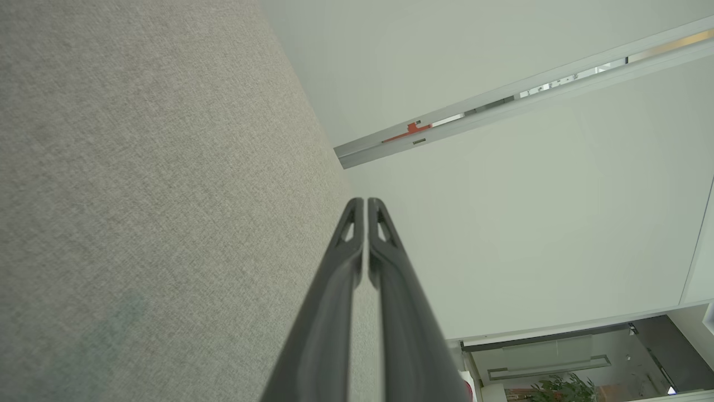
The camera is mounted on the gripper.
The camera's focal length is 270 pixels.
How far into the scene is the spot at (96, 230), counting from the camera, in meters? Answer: ~0.126 m
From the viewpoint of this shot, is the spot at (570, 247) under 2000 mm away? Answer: Yep
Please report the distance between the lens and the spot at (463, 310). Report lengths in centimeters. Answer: ~104.9 cm
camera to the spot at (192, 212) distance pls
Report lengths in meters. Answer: ~0.173 m
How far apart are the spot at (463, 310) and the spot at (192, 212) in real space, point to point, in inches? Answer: ~43.8 in
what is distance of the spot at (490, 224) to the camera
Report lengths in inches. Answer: ~33.0 in
